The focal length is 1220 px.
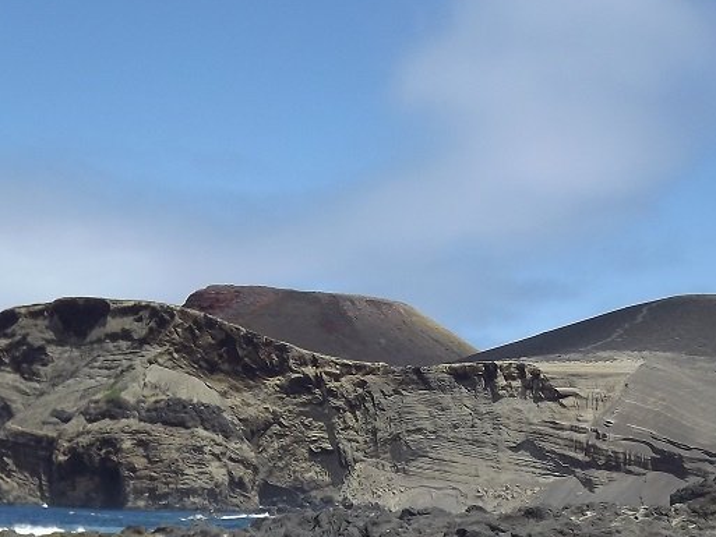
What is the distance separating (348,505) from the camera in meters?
73.8

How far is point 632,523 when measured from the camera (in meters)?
48.0

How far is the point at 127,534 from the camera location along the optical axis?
166 feet

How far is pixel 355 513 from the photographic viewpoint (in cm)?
5766

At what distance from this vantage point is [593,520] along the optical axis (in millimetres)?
49673
